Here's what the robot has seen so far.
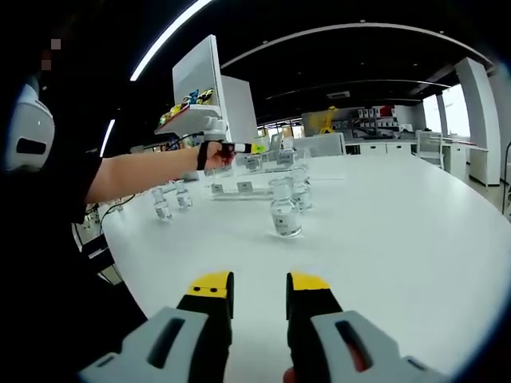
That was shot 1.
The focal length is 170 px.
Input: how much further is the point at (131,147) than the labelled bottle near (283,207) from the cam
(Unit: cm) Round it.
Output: 466
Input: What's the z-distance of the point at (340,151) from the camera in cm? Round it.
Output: 109
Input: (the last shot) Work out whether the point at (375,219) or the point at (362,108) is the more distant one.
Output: point at (362,108)
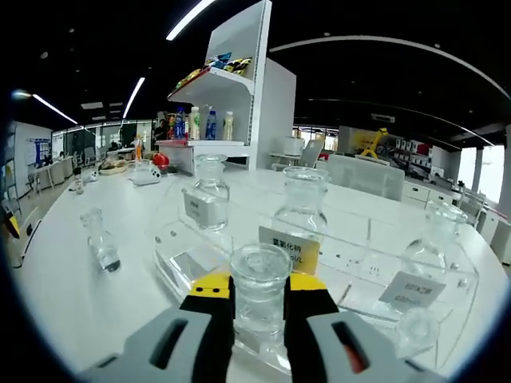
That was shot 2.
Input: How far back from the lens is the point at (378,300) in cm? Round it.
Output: 8
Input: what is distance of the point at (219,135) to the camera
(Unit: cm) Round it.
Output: 101
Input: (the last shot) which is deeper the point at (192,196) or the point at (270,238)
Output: point at (192,196)
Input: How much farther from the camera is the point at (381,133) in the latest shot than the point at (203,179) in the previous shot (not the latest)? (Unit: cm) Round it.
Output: 63
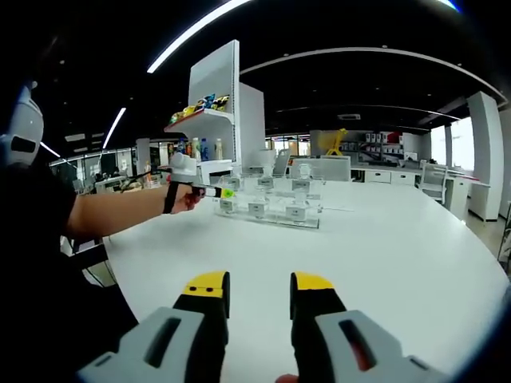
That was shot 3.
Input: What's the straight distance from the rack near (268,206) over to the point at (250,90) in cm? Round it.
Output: 362
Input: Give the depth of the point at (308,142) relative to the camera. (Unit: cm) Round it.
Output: 538
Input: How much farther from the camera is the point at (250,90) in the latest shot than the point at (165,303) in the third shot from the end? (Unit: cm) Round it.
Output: 310
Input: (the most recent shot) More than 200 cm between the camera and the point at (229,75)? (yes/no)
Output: No
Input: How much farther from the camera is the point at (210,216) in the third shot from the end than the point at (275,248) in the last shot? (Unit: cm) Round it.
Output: 8
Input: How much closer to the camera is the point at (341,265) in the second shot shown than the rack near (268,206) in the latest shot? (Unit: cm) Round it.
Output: 36
